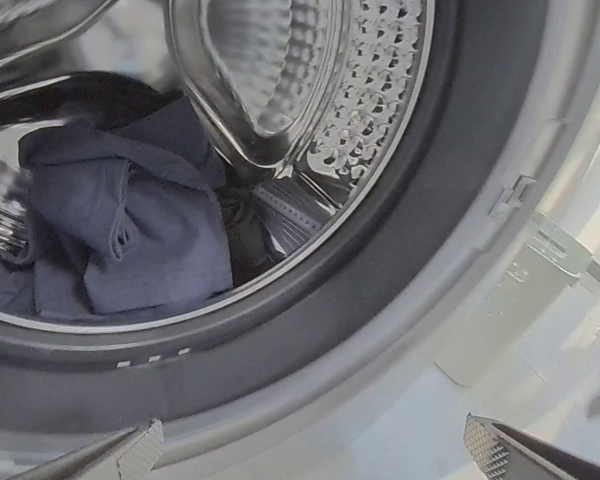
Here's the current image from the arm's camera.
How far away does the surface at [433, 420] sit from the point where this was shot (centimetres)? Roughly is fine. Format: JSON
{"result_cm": 55}
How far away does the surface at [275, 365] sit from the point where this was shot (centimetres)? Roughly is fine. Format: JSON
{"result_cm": 19}
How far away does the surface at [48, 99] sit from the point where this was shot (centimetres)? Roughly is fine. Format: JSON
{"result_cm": 24}
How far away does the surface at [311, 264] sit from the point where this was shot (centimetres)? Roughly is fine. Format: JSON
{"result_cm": 23}
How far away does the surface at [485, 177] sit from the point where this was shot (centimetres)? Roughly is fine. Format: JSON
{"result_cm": 15}
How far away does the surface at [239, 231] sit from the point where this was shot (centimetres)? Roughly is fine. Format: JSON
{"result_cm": 29}
